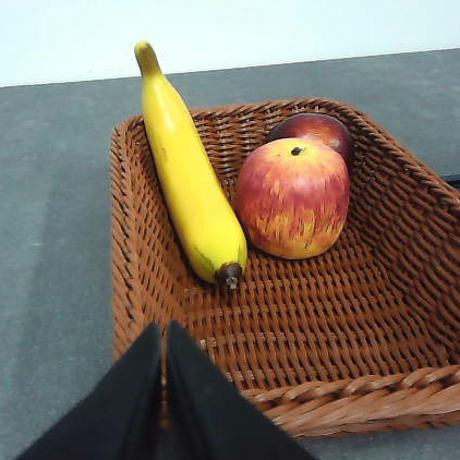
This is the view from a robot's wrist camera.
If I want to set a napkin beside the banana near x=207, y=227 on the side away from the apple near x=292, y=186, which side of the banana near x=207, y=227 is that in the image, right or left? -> left
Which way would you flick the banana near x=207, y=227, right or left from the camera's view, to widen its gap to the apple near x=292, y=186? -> left
